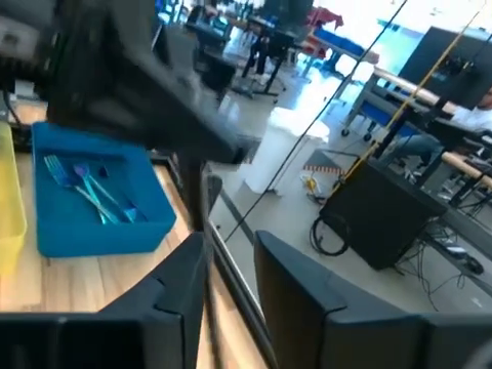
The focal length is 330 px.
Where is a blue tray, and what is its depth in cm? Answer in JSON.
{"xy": [71, 230], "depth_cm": 40.3}
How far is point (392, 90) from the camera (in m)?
3.80
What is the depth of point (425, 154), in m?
2.65
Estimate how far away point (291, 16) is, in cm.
399.9
